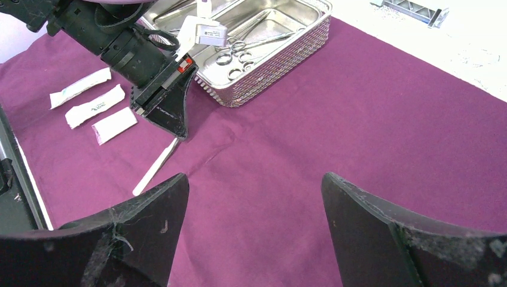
> In which direction and by how much should the end effector translate sideways to align with the tray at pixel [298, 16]? Round it.
Right by 8 centimeters
> Camera view: the cloth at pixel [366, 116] left or right of the gripper?
Right
> Would the hand remain short of the cloth following a 50 centimeters forward move along its axis?
Nope
> Please report the distance between the lens and the tray. Round it.
50 centimeters
